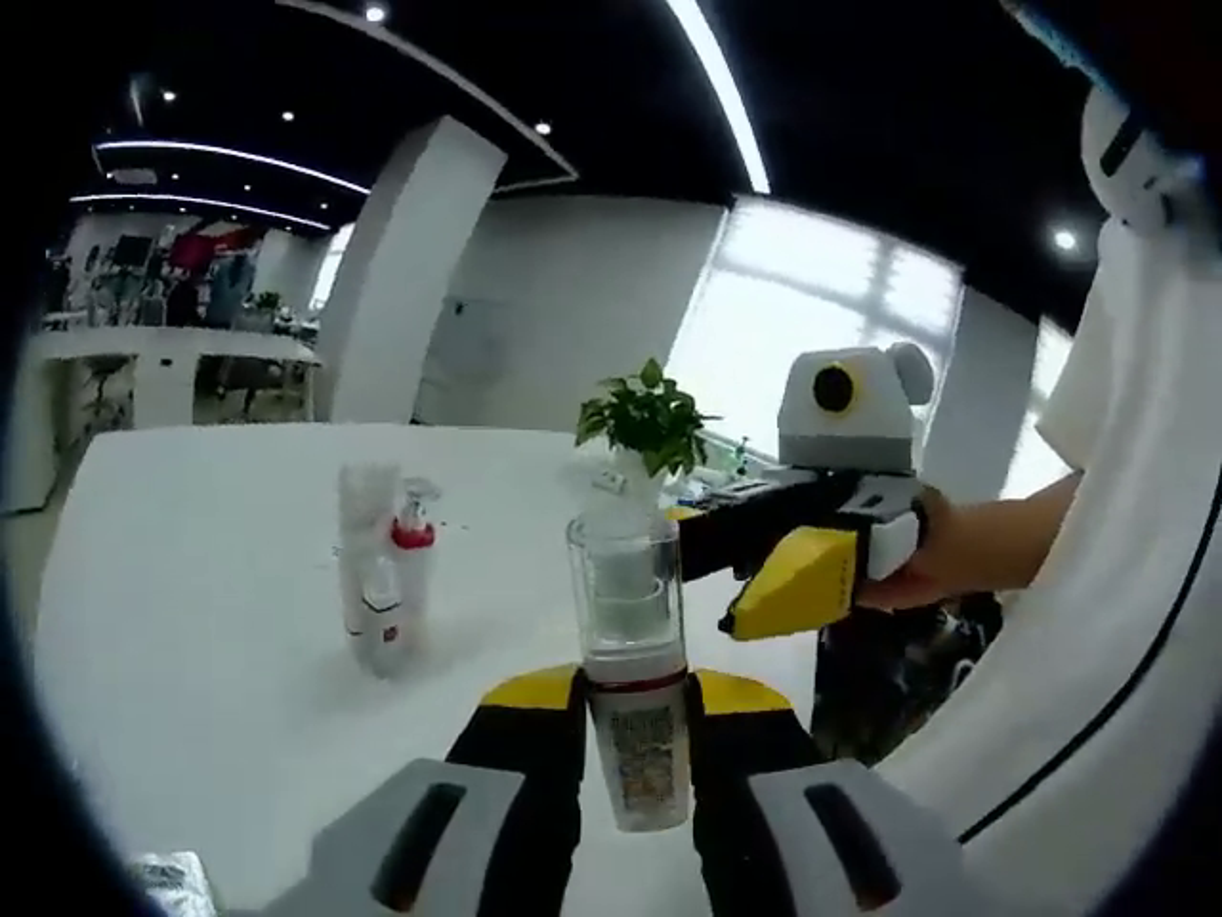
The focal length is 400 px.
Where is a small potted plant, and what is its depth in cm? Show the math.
Pixel: (652, 421)
Endpoints: (615, 460), (682, 392)
Apparent size = √((682 − 615)² + (460 − 392)²) = 95 px
Actual size ≈ 27.2 cm
Distance = focal length × actual size ÷ apparent size = 400 × 27.2 ÷ 95 = 114.5 cm
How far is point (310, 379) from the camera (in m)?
1.760
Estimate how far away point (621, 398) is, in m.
1.151
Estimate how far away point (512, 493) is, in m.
0.846
